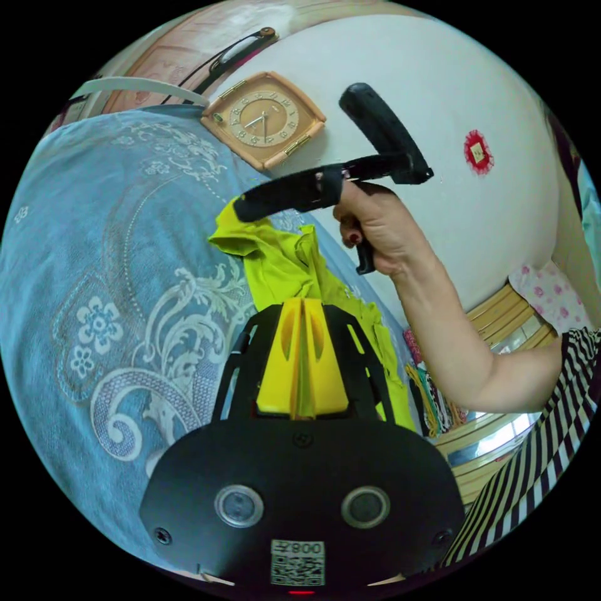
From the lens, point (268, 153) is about 516 mm away.
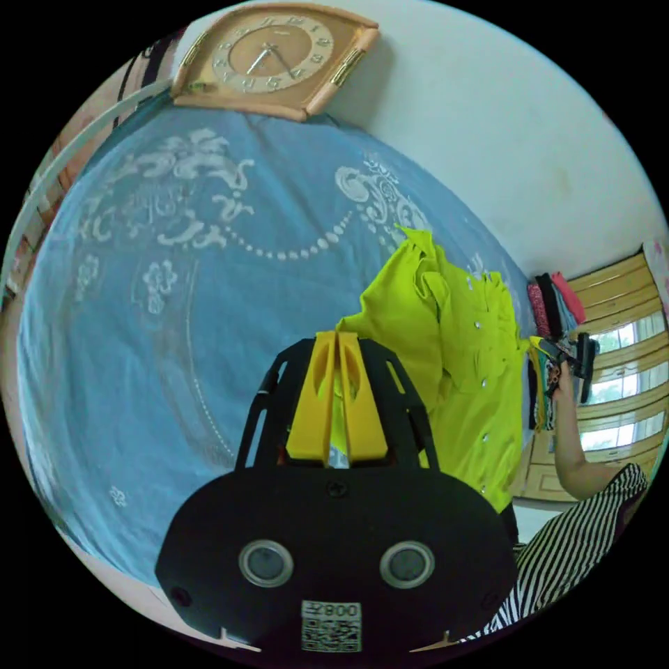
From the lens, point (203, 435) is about 147 mm away.
